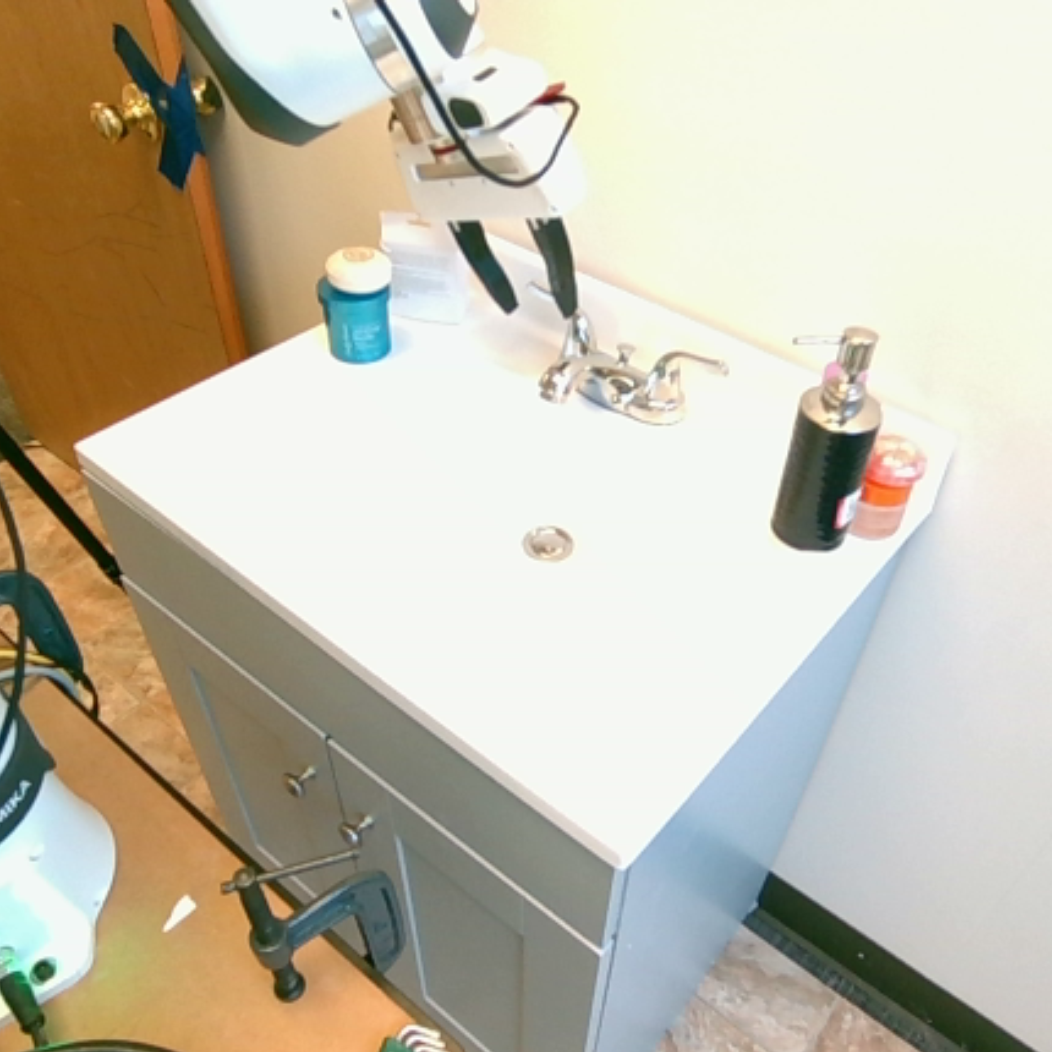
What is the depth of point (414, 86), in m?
0.733
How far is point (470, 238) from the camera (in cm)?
86.7
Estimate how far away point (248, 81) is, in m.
0.644
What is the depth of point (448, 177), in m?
0.820
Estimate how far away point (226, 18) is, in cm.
60.2
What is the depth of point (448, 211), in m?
0.849
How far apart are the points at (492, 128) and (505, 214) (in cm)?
8.1
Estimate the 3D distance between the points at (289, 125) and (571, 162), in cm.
20.9
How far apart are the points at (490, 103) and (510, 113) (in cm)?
1.8
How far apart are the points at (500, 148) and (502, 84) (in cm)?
4.6
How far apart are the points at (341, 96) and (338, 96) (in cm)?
0.2
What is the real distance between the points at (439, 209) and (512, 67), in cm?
15.7
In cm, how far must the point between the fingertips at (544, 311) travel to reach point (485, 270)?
6.6
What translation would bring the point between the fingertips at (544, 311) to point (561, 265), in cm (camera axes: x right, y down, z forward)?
1.6, -2.0, -6.9
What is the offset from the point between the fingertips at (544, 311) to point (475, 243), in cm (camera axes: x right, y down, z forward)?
-6.1, -5.7, -1.6
